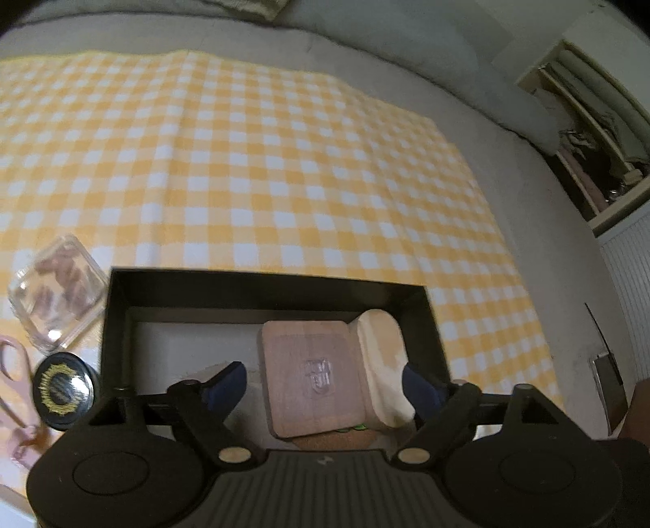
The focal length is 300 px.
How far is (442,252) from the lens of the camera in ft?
1.158

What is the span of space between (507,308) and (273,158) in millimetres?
353

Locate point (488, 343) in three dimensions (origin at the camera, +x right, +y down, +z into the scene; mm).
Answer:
(195, 54, 319)

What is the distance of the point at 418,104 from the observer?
565 millimetres

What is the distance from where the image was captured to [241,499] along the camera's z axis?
0.154 feet

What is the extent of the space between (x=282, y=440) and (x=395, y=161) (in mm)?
386

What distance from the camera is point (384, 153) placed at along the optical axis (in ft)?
1.296

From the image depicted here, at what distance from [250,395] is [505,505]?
17.6 centimetres

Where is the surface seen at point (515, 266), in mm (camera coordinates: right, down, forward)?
(311, -51, 420)

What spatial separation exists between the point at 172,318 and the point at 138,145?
0.194 m

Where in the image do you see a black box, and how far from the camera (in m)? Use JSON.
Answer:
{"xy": [122, 325], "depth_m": 0.150}

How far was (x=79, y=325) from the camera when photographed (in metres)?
0.156

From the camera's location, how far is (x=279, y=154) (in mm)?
305

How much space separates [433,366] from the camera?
0.645ft

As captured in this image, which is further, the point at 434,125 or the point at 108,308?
the point at 434,125

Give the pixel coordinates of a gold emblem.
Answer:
[63,390]

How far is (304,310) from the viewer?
0.213 m

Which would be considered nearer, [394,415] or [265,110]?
[394,415]

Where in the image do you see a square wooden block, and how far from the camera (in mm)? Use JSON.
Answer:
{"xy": [313, 374], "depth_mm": 191}

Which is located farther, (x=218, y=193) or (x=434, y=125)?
(x=434, y=125)

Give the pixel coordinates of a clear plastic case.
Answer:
(57,292)
